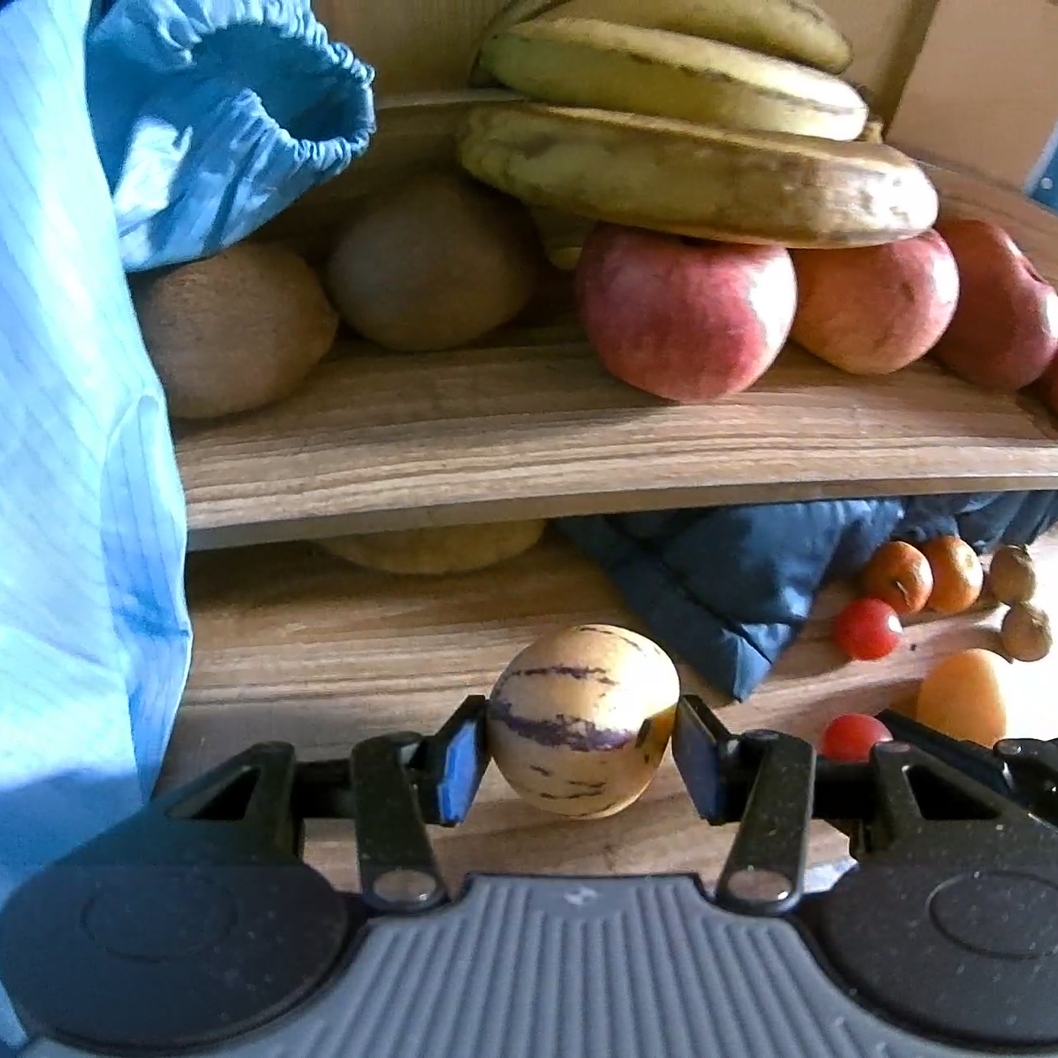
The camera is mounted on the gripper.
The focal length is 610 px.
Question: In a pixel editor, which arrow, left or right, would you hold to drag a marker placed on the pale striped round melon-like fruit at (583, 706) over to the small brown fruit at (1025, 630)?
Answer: right

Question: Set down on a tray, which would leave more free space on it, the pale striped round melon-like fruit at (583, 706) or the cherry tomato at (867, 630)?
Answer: the cherry tomato

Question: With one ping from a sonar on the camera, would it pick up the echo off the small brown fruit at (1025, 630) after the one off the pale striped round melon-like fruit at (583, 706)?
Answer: yes

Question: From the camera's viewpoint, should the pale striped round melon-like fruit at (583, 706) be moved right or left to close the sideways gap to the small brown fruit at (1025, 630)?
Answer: right

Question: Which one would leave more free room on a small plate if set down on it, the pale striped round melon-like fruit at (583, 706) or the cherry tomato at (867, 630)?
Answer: the cherry tomato

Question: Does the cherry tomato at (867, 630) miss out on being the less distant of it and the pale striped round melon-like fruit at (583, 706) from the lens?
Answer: yes

